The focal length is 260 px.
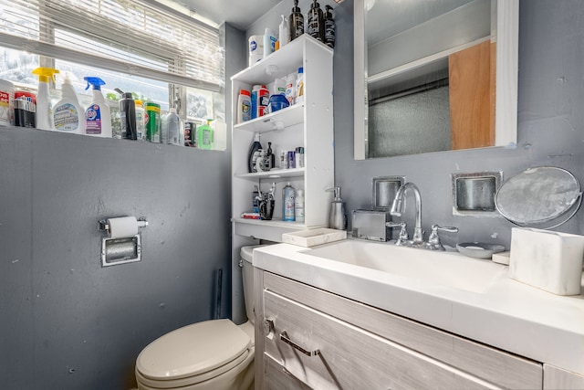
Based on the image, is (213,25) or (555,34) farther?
(213,25)

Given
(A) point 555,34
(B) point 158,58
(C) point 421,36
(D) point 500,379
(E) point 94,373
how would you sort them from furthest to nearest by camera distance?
(B) point 158,58
(E) point 94,373
(C) point 421,36
(A) point 555,34
(D) point 500,379

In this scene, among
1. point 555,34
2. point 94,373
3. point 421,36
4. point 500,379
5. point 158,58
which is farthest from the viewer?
point 158,58

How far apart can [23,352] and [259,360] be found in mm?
977

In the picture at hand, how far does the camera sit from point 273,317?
83cm

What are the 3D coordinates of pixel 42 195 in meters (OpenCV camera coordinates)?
(-1.04, 0.00, 1.09)

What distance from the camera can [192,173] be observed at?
1486 millimetres

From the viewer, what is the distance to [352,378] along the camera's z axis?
2.04 feet

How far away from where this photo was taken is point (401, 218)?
3.43ft

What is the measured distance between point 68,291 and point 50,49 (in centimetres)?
109

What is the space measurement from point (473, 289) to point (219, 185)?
4.33ft

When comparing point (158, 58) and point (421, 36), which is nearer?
point (421, 36)

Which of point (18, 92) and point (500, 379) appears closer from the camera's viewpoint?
point (500, 379)

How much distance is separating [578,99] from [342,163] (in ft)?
2.49

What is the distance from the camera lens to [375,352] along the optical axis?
1.92 feet

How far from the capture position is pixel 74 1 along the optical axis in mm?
1267

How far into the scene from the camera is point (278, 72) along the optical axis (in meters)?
1.41

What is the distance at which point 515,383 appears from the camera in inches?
16.8

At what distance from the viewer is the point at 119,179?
127 cm

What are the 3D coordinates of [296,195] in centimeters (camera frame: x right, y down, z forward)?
(2, 0, 132)

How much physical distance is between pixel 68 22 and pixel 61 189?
0.81m

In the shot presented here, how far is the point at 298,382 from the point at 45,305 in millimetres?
1103

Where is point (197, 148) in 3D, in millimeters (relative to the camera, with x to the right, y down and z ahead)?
(-545, -268, 1515)
